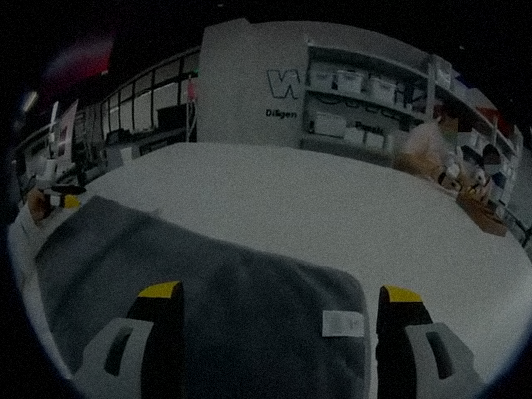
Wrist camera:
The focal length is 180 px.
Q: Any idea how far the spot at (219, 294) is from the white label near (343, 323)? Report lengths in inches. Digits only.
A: 5.7
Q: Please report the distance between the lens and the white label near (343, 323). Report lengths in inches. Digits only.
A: 5.9
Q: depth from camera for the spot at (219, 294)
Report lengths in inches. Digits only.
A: 7.0
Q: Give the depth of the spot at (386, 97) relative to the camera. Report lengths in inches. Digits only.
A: 53.1
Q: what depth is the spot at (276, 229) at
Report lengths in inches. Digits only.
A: 11.8
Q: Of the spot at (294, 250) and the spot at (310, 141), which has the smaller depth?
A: spot at (294, 250)
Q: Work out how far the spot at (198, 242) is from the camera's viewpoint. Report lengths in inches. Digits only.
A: 9.8
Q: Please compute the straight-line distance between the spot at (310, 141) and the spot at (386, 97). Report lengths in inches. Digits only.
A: 46.3
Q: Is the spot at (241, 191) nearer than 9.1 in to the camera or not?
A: No.
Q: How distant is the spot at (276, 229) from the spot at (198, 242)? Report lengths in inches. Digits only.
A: 5.2
